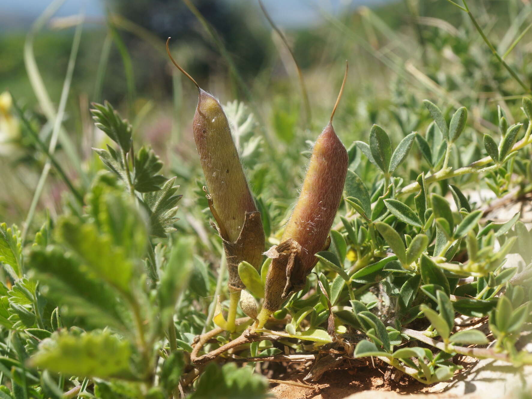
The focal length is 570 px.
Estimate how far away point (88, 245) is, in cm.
5.8
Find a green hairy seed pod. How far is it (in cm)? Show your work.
Pixel: (308, 220)
Endpoints: (262, 325), (341, 87)
Apparent span = √((341 - 262)² + (325 - 87)²) = 251 px
Physical span ≈ 3.7 cm
Distance = focal length × physical span / apparent span = 570 × 3.7 / 251 = 8.4 cm
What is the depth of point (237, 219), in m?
0.09
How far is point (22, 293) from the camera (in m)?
0.10
